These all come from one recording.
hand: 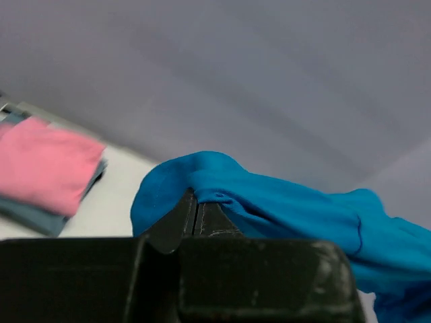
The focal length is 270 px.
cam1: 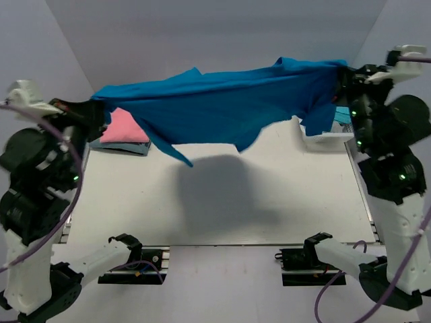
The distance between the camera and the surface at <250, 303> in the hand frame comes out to 3.0 centimetres.
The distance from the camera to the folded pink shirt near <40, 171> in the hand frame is 57.5 centimetres.
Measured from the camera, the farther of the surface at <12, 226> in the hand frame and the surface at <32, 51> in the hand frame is the surface at <32, 51> in the hand frame.
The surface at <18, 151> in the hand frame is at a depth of 57.0 centimetres.
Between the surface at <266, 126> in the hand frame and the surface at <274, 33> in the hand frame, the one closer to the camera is the surface at <274, 33> in the hand frame.
